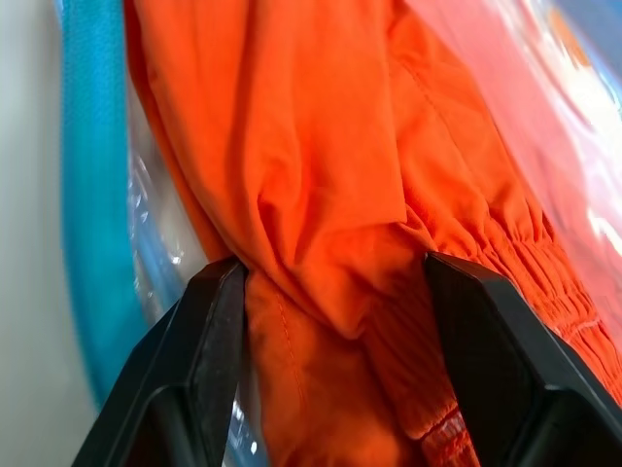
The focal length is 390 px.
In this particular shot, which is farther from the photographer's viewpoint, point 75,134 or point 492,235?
point 492,235

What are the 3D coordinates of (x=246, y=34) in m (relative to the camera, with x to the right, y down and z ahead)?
(-0.015, -0.049, 0.095)

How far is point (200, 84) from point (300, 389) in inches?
2.99

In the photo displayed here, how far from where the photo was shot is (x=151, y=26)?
0.085 m

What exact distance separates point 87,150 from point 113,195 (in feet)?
0.037

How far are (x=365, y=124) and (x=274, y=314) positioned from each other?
0.184ft

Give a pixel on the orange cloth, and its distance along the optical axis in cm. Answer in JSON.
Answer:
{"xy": [291, 146], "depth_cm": 9.3}

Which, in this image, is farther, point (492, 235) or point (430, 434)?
point (492, 235)

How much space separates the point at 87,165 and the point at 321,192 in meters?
0.052

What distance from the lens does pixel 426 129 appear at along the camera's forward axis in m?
0.122

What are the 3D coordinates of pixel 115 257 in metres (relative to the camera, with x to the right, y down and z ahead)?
(-0.041, 0.005, 0.081)

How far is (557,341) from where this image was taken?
0.065m

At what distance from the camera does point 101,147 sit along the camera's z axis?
0.272 feet

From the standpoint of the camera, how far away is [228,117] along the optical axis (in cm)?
9.3

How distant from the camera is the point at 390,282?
3.82 inches

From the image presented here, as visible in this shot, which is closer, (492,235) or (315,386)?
(315,386)

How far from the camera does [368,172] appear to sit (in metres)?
0.098

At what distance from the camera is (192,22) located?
0.090 meters
